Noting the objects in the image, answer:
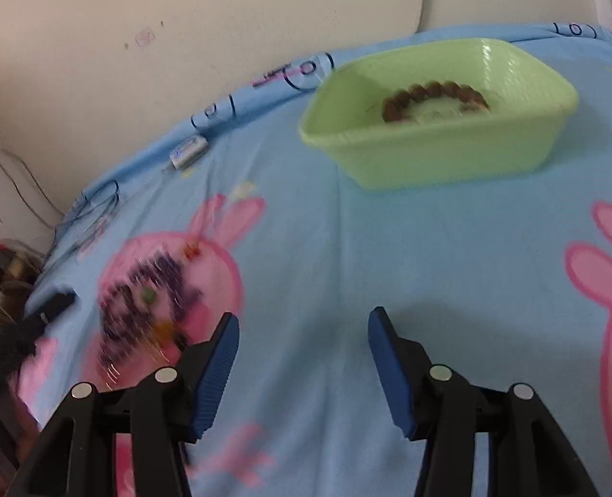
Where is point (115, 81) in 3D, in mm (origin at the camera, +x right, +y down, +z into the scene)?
(-329, -289, 373)

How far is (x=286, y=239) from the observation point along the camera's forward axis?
0.195 meters

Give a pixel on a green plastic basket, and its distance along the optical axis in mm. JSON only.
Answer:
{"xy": [439, 141], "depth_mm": 131}

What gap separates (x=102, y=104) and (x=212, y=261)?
45.3 cm

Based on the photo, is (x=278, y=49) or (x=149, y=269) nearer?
(x=149, y=269)

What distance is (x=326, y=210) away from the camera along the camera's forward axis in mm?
196

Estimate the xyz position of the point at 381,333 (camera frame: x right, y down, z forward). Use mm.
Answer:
(27, 30, 100)

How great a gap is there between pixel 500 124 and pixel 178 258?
24.9 centimetres

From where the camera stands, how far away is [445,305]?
0.122 metres

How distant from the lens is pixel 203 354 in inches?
3.41

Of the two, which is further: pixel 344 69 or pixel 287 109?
pixel 287 109

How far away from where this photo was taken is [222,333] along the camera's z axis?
99 mm

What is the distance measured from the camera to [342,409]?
0.368 feet

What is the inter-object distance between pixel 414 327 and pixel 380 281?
0.032 m

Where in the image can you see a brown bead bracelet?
(435,93)

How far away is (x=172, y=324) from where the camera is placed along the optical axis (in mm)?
187

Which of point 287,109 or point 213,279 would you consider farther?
point 287,109

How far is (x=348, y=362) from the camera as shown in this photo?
0.411ft

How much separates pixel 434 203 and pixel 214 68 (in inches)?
15.24
